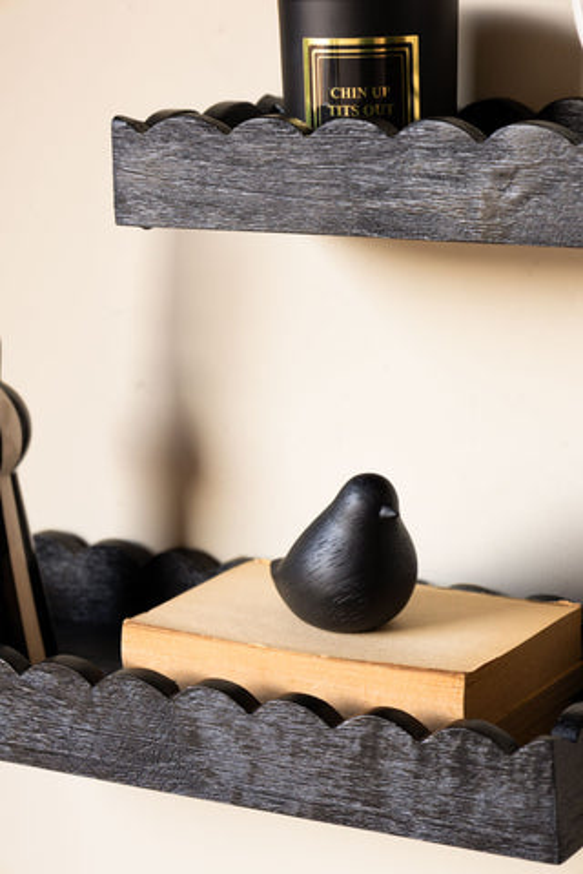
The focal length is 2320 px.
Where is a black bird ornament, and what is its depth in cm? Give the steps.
Location: (350, 561)
Edges: (316, 625), (390, 485)
Span in the image = sqrt((390 - 316)^2 + (625 - 485)^2) = 158 px
Actual span ≈ 8.3 cm
Distance from the camera = focal length * actual span / span in the image = 2320 * 8.3 / 158 = 121.9 cm
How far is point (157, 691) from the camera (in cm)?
120.1
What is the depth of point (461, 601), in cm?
127.7
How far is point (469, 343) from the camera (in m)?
1.323
